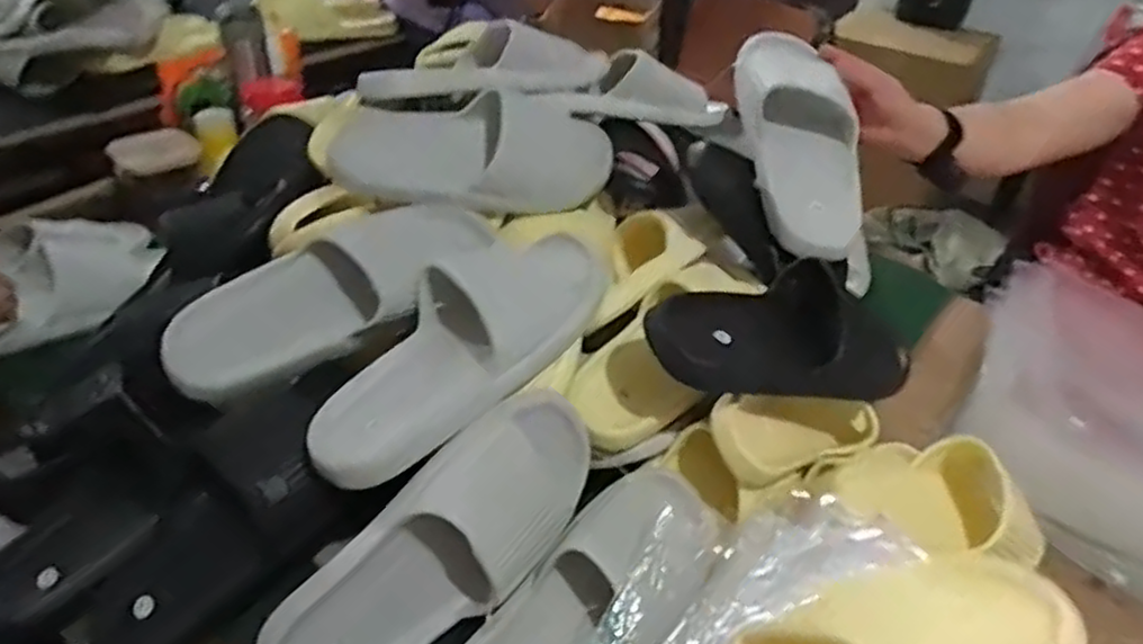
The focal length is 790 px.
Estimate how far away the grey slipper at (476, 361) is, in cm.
61.8
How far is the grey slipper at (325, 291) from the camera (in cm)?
66.6
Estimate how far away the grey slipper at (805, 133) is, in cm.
79.2
